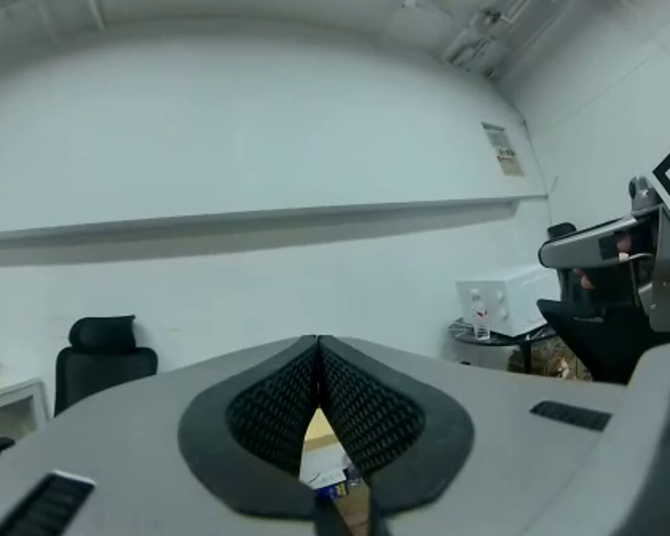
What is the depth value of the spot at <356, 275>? Approximately 4.5 feet
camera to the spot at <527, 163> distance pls Approximately 7.0 feet
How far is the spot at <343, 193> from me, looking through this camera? Approximately 4.0 feet
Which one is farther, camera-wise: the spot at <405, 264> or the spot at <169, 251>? The spot at <405, 264>
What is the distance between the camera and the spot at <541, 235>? Approximately 7.1 feet
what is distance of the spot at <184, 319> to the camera Approximately 3.4 feet
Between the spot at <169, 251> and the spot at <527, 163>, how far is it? Approximately 10.9 feet
